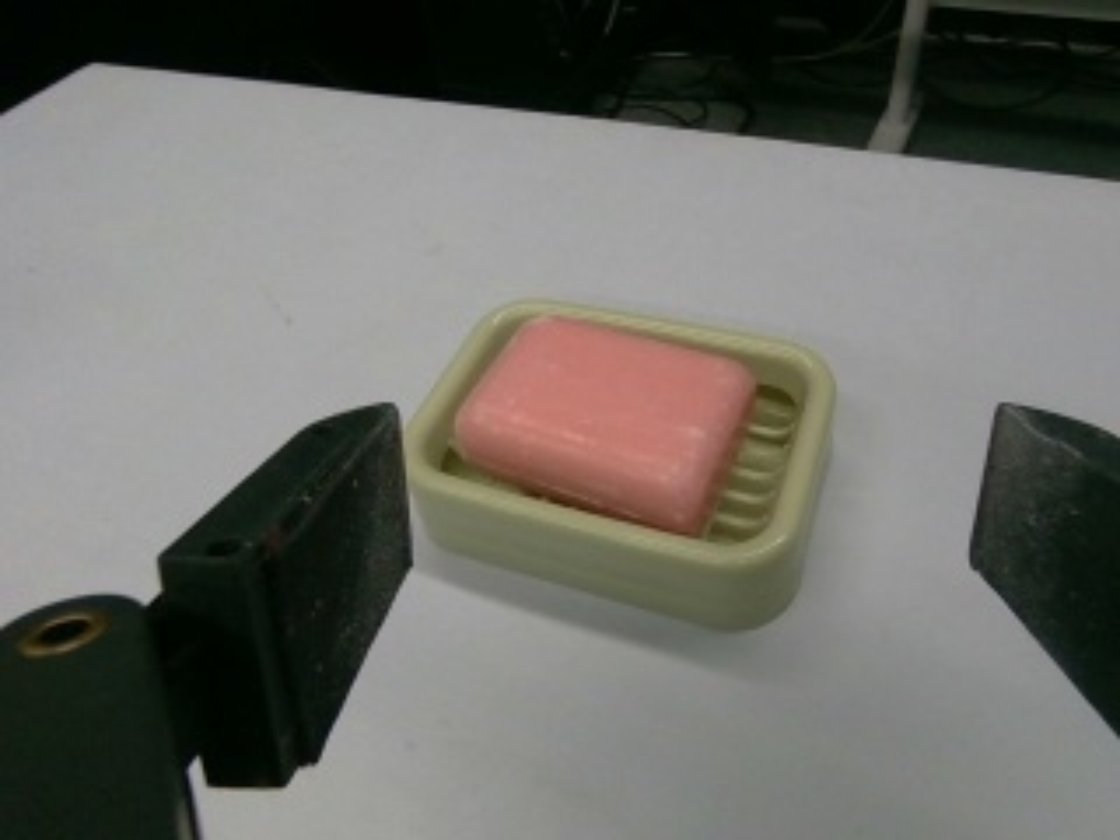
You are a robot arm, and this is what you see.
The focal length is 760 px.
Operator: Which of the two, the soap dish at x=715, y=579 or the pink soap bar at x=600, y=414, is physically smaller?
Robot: pink soap bar
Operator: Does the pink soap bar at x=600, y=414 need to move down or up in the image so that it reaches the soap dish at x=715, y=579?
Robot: down
